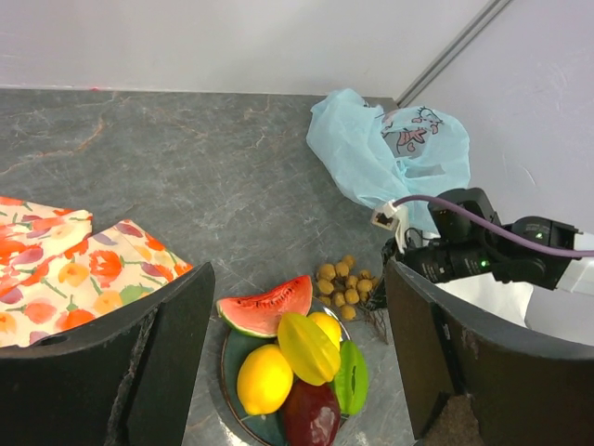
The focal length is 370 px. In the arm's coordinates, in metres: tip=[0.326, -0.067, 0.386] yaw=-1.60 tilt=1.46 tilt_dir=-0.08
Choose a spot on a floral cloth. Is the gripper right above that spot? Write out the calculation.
Floral cloth: at (65, 278)
Spot straight below the gripper: (164, 390)
Offset right in the picture ~ -0.135 m
Offset up in the picture ~ 0.104 m
Picture right, in the arm's axes = (cos(yaw), sin(yaw)) = (cos(-1.60), sin(-1.60)) = (-0.029, -1.000)
Picture up, in the arm's axes = (-sin(yaw), cos(yaw)) = (1.000, -0.029)
Move = offset right * picture right + offset up * picture up = -0.135 * (-0.029, -1.000) + 0.104 * (1.000, -0.029) = (0.108, 0.132) m
Goal = tip + move = (0.326, -0.067) + (0.108, 0.132) = (0.434, 0.065) m
Distance to move = sqrt(0.108**2 + 0.132**2) = 0.171 m
Lined up (within 0.02 m)? 0.171 >= 0.02, so no
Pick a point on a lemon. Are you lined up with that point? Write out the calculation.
Lemon: at (264, 380)
Spot straight below the gripper: (164, 390)
Offset right in the picture ~ 0.105 m
Offset up in the picture ~ 0.010 m
Picture right, in the arm's axes = (cos(yaw), sin(yaw)) = (cos(-1.60), sin(-1.60)) = (-0.029, -1.000)
Picture up, in the arm's axes = (-sin(yaw), cos(yaw)) = (1.000, -0.029)
Move = offset right * picture right + offset up * picture up = 0.105 * (-0.029, -1.000) + 0.010 * (1.000, -0.029) = (0.007, -0.105) m
Goal = tip + move = (0.326, -0.067) + (0.007, -0.105) = (0.333, -0.172) m
Distance to move = sqrt(0.007**2 + (-0.105)**2) = 0.105 m
Lined up (within 0.02 m)? 0.105 >= 0.02, so no
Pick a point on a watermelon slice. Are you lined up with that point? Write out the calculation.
Watermelon slice: at (254, 315)
Spot straight below the gripper: (164, 390)
Offset right in the picture ~ 0.090 m
Offset up in the picture ~ 0.091 m
Picture right, in the arm's axes = (cos(yaw), sin(yaw)) = (cos(-1.60), sin(-1.60)) = (-0.029, -1.000)
Picture up, in the arm's axes = (-sin(yaw), cos(yaw)) = (1.000, -0.029)
Move = offset right * picture right + offset up * picture up = 0.090 * (-0.029, -1.000) + 0.091 * (1.000, -0.029) = (0.088, -0.093) m
Goal = tip + move = (0.326, -0.067) + (0.088, -0.093) = (0.414, -0.160) m
Distance to move = sqrt(0.088**2 + (-0.093)**2) = 0.128 m
Lined up (within 0.02 m)? 0.128 >= 0.02, so no
